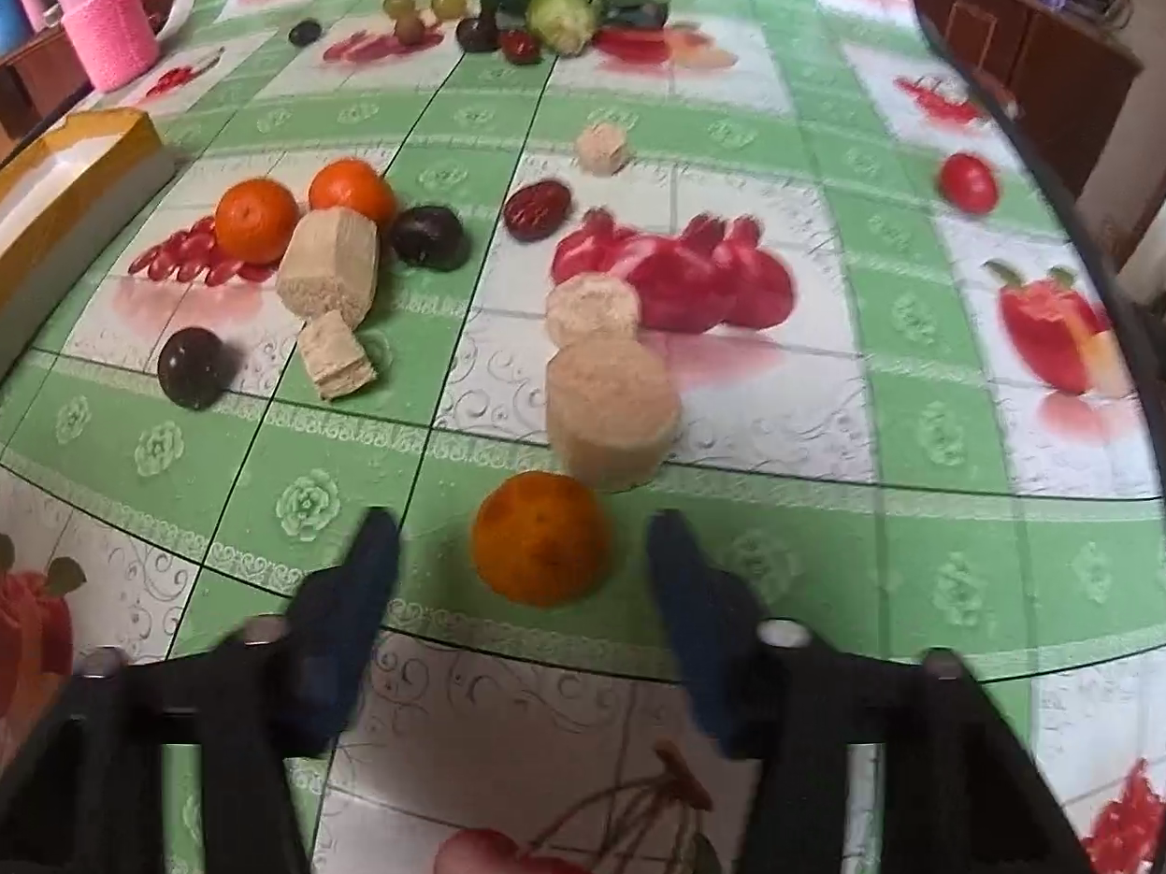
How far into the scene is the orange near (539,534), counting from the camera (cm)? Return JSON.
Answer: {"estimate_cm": 11.9}
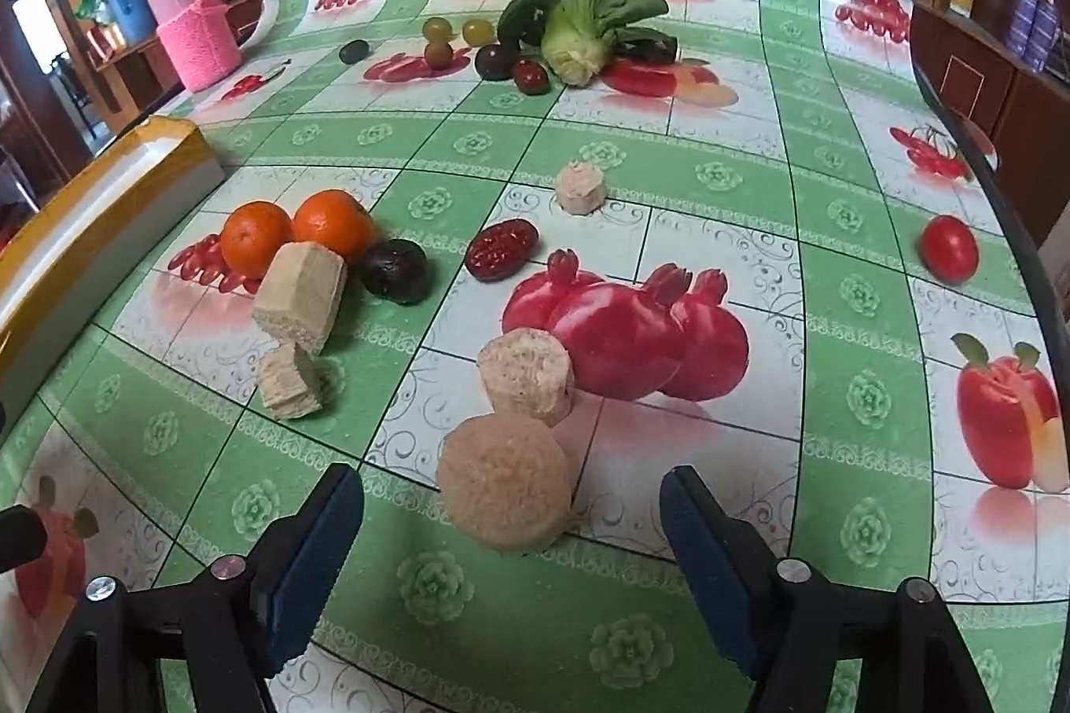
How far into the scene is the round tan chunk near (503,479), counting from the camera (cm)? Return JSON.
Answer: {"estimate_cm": 11.2}
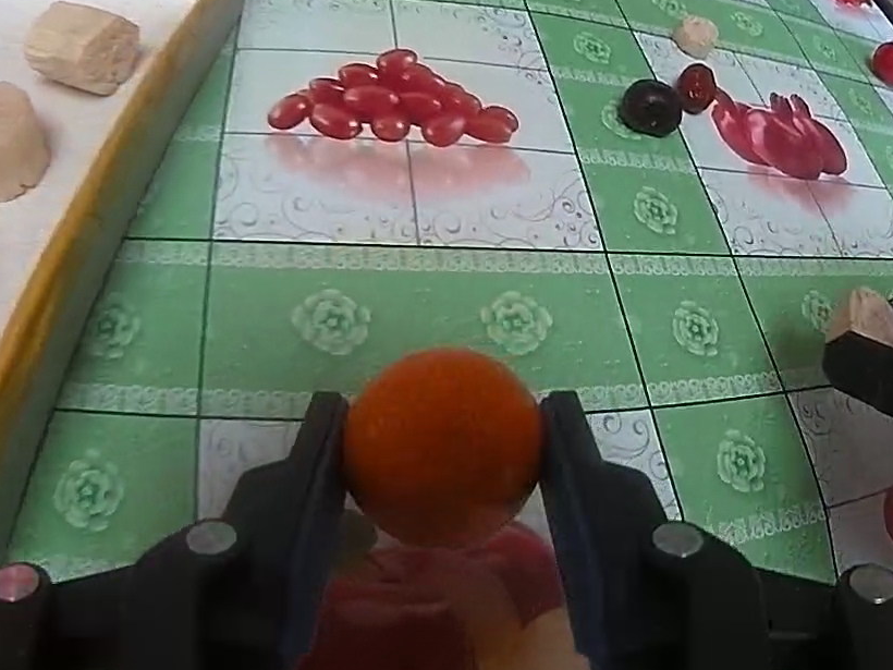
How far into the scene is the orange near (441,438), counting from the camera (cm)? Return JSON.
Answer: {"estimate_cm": 9.8}
